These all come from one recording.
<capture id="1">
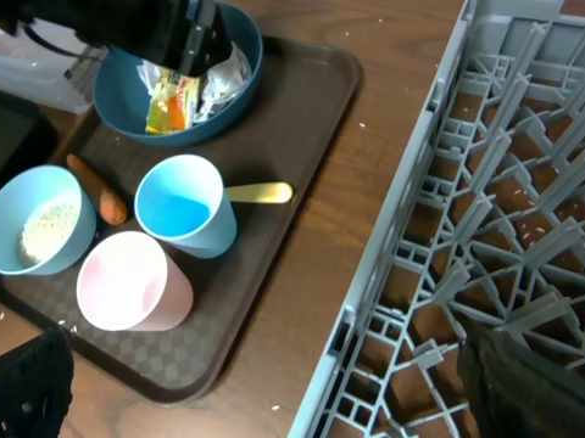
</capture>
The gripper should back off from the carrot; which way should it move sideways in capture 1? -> Right.
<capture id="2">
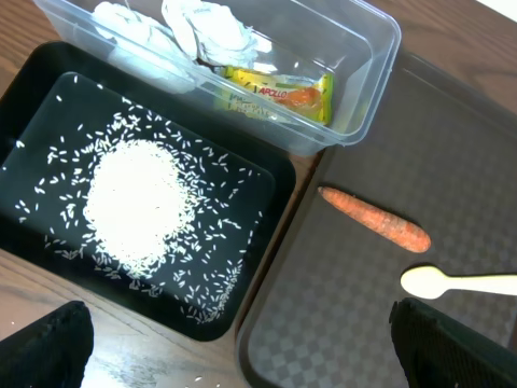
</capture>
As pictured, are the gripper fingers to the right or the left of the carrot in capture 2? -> Left.
